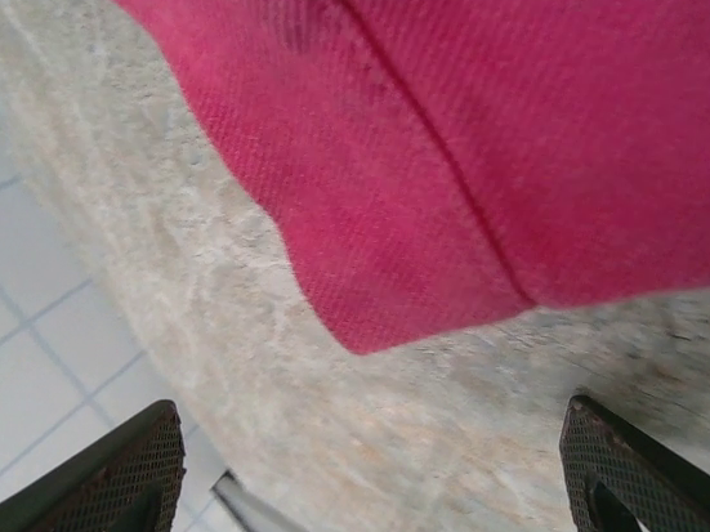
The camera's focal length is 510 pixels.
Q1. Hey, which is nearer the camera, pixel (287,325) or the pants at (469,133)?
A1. pants at (469,133)

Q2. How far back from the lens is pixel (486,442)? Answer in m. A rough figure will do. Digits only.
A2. 0.12

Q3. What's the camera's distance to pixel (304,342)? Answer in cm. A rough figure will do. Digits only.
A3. 15

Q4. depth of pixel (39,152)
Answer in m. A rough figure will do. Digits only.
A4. 0.19

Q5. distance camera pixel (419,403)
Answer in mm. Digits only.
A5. 130

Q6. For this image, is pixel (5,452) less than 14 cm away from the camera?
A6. no

